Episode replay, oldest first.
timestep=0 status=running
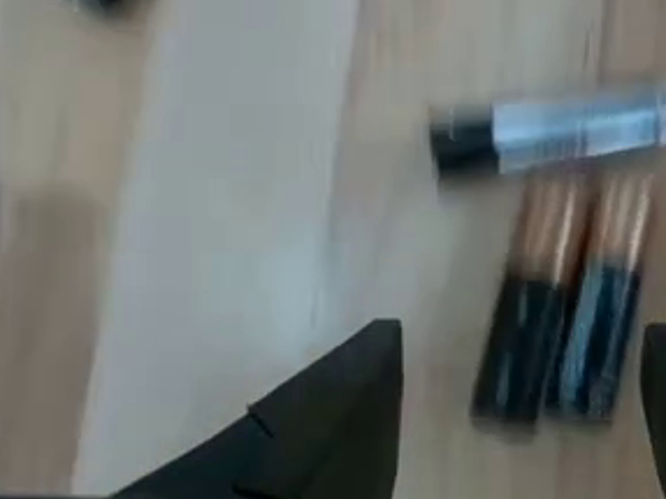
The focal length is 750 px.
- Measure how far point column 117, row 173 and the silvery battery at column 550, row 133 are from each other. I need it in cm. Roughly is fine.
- 9 cm.
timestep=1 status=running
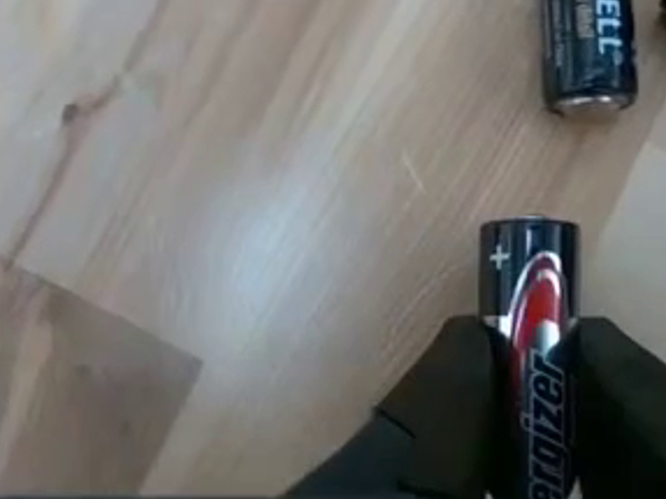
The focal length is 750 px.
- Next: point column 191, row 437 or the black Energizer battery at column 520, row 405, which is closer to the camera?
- The black Energizer battery at column 520, row 405.
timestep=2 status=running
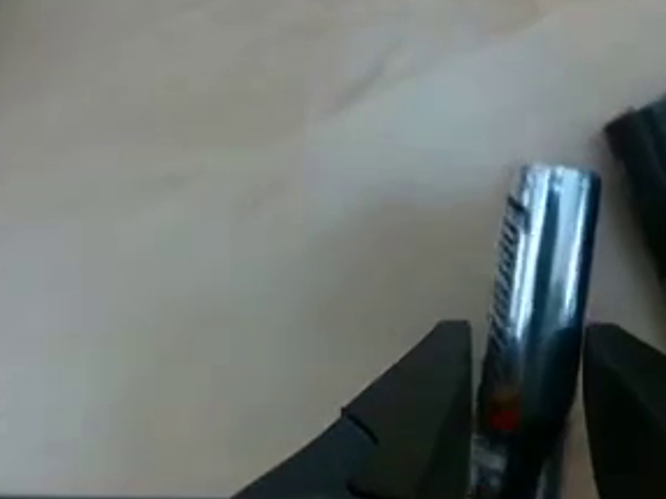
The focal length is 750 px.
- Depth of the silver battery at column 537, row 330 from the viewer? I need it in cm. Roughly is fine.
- 10 cm.
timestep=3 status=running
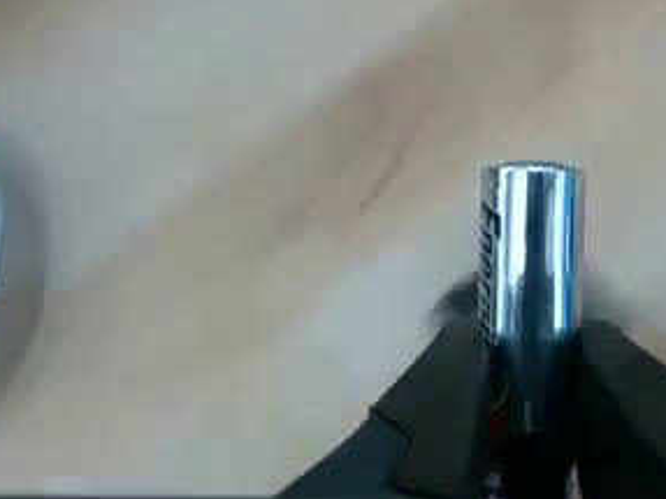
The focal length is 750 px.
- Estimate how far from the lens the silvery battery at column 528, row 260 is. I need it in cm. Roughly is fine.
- 9 cm.
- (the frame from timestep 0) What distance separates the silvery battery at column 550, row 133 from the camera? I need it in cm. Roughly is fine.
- 15 cm.
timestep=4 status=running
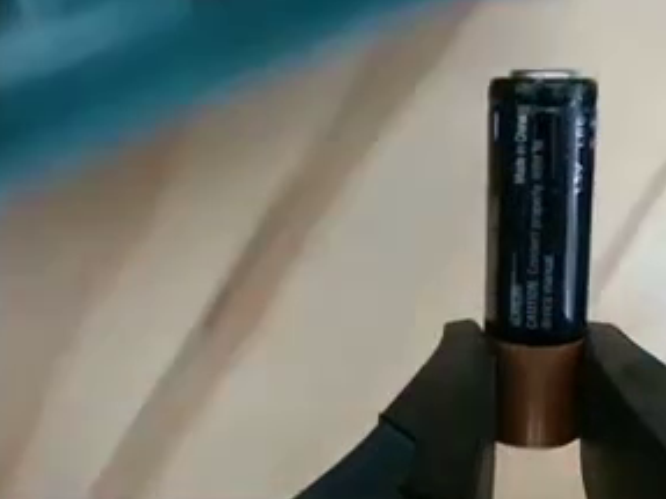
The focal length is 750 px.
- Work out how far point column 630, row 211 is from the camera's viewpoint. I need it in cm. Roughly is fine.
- 19 cm.
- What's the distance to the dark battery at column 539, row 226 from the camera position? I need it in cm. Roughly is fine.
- 9 cm.
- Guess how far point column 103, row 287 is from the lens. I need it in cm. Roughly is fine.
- 17 cm.
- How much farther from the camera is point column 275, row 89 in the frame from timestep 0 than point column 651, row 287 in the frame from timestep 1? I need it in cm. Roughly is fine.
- 6 cm.
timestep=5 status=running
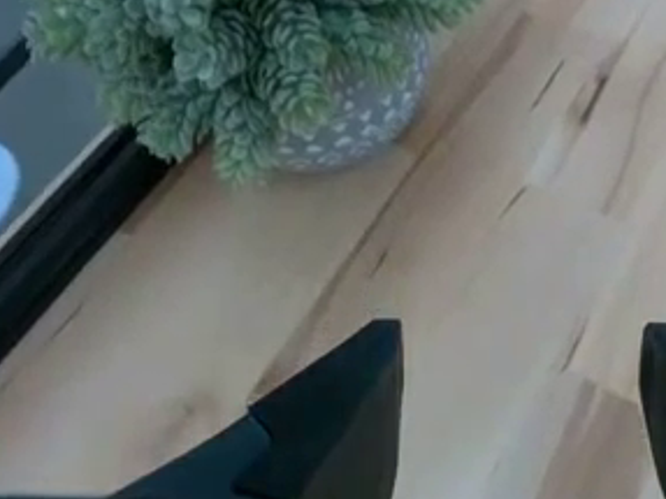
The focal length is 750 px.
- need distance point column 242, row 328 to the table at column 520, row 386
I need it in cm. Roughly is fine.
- 11 cm.
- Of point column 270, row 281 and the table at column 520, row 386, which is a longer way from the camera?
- Point column 270, row 281.
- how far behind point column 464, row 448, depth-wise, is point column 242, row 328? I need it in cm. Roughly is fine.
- 5 cm.
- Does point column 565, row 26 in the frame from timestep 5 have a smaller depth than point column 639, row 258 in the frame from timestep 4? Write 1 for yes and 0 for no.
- 0
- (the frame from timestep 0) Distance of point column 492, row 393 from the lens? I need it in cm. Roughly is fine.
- 15 cm.
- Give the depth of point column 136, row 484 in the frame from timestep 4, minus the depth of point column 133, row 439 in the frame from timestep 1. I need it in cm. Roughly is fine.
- 7 cm.
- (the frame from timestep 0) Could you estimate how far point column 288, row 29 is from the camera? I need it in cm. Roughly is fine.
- 17 cm.
